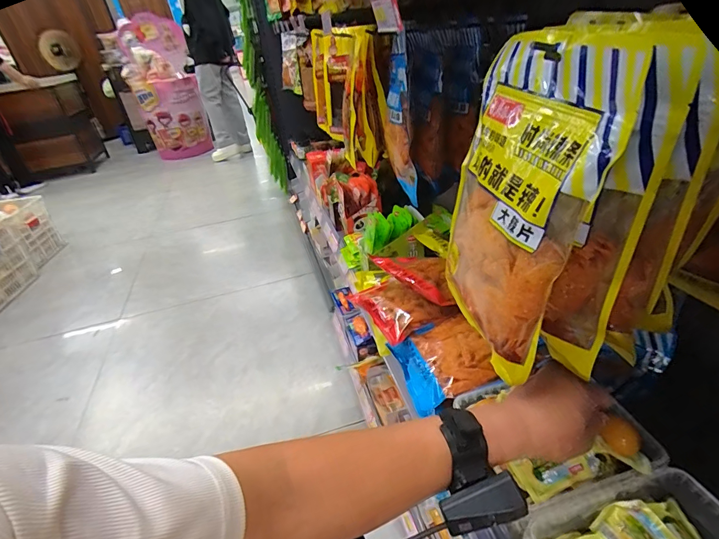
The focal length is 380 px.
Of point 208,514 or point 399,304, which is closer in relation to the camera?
point 208,514

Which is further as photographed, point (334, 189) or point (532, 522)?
point (334, 189)

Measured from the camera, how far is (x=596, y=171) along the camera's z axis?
10.65 inches

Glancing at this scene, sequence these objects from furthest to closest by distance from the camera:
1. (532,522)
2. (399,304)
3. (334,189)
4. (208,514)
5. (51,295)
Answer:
(51,295) → (334,189) → (399,304) → (532,522) → (208,514)

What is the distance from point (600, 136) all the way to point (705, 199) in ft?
0.479

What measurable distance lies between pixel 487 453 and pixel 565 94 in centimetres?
31.3

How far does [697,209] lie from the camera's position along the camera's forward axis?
0.336 metres

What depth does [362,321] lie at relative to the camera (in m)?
1.019

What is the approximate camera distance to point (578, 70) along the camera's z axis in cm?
28.9

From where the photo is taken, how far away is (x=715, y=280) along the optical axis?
429mm

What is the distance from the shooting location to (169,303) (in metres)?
1.555

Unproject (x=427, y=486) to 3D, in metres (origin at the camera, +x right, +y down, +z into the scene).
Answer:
(0.059, 0.191, 0.338)

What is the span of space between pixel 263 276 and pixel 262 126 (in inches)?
34.19

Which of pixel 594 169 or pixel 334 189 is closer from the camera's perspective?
pixel 594 169

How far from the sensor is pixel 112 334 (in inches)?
55.96

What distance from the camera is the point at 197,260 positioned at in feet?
5.924

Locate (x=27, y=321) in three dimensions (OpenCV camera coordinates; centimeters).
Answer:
(-133.4, 20.7, 154.5)

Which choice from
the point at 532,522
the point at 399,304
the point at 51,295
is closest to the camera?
the point at 532,522

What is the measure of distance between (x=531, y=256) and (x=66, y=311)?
1.853 metres

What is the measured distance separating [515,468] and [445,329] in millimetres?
248

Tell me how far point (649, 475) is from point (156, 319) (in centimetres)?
152.4

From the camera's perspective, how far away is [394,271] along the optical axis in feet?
2.333

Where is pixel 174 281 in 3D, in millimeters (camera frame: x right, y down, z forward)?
(-812, 54, 1684)
